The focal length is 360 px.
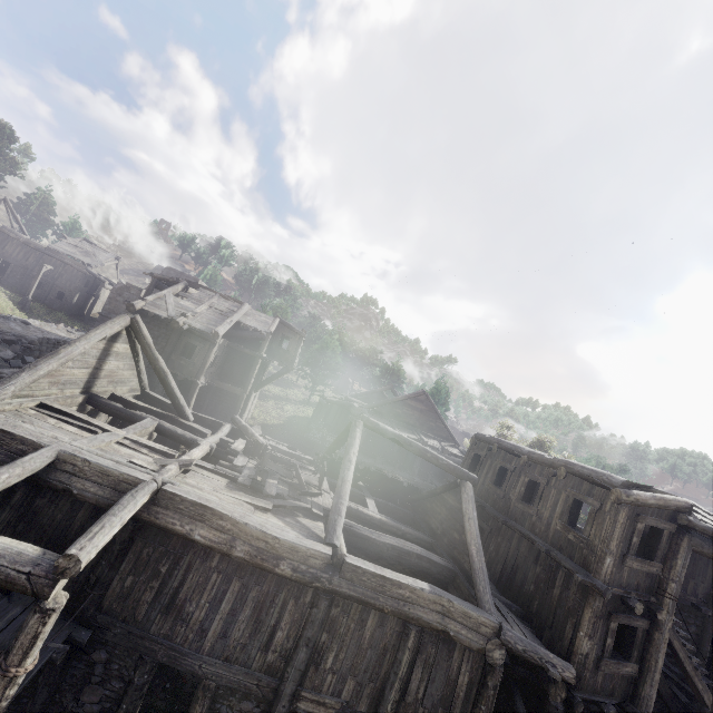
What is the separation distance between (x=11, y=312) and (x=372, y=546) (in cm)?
3330

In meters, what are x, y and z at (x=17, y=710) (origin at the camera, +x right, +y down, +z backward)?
(-7.08, 7.38, -7.44)

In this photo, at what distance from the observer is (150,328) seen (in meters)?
21.0

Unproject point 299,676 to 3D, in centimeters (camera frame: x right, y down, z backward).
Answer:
(-131, 732, -815)

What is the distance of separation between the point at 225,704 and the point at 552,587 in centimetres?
970

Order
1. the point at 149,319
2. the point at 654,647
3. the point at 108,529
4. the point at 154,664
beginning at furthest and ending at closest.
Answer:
the point at 149,319
the point at 654,647
the point at 154,664
the point at 108,529

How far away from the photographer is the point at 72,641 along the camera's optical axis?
24.3ft

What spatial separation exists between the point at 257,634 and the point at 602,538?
9.77 metres

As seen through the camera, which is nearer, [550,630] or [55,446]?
[55,446]

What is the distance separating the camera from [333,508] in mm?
10078

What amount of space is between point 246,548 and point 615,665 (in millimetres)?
10658

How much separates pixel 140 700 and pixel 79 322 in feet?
137

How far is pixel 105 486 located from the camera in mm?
8047

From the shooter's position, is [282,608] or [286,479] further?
[286,479]

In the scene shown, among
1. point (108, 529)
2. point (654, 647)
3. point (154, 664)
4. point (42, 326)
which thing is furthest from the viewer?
point (42, 326)

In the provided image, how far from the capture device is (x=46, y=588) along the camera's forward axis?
575 centimetres

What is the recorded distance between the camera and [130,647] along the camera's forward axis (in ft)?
25.6

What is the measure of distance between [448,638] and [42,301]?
49.5 m

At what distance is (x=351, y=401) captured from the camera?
32219 mm

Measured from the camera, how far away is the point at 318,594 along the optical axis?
27.9 ft

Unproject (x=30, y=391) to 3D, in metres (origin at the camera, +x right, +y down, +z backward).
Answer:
(-9.10, 0.98, -9.96)

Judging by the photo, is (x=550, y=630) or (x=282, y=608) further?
(x=550, y=630)

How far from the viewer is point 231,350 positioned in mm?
26266
